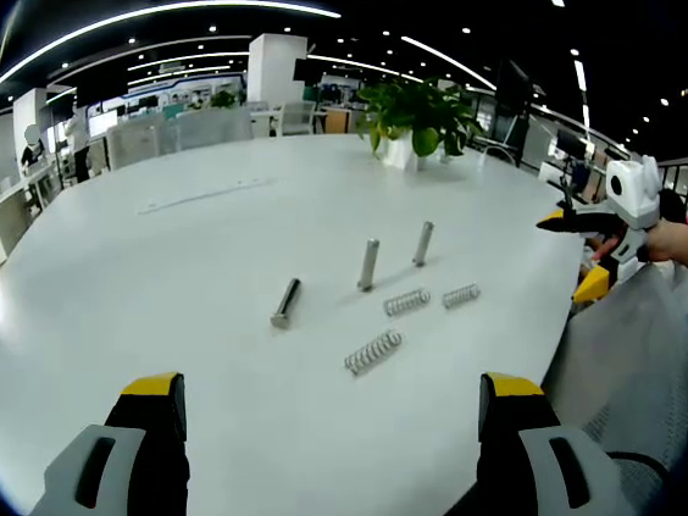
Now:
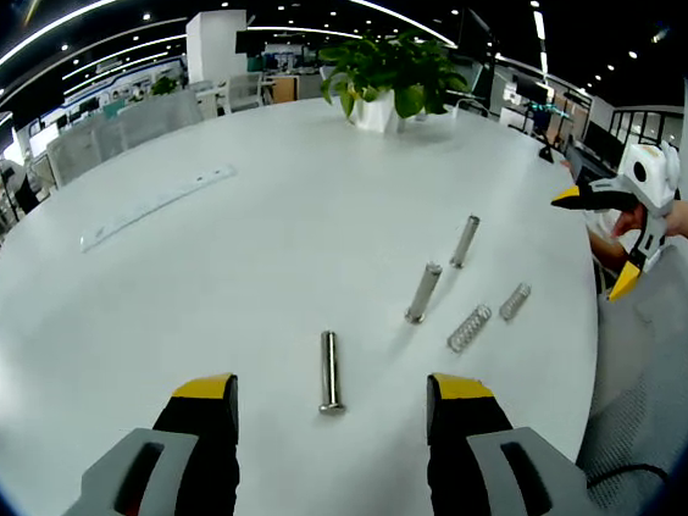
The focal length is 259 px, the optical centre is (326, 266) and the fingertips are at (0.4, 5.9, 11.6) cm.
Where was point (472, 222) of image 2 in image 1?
[427, 227]
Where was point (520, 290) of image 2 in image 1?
[469, 289]
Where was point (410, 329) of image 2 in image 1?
[360, 295]
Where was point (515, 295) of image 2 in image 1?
[461, 291]
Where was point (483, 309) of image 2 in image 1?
[423, 292]
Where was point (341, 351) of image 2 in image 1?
[300, 293]
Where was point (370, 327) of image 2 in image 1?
[330, 289]
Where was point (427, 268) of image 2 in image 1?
[368, 243]
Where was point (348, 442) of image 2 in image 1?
[285, 347]
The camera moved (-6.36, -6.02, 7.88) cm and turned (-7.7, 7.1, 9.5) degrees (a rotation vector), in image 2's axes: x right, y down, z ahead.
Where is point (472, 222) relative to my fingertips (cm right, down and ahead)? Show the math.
Match in image 1: (427, 227)
Lens distortion: too large to triangulate
Estimated depth ≈ 20.6 cm
Right of the camera ≈ 13.3 cm
Down from the camera ≈ -4.0 cm
From the fingertips = (right, down, depth) − fingertips = (13.3, -4.0, 20.6) − (0.4, 5.9, 11.6) = (12.9, -9.9, 9.0) cm
Between the fingers? no
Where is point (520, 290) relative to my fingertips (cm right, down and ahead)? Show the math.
Match in image 1: (469, 289)
Lens distortion: too large to triangulate
Estimated depth ≈ 20.4 cm
Right of the camera ≈ 19.3 cm
Down from the camera ≈ 2.4 cm
From the fingertips = (right, down, depth) − fingertips = (19.3, 2.4, 20.4) − (0.4, 5.9, 11.6) = (18.9, -3.5, 8.8) cm
Between the fingers? no
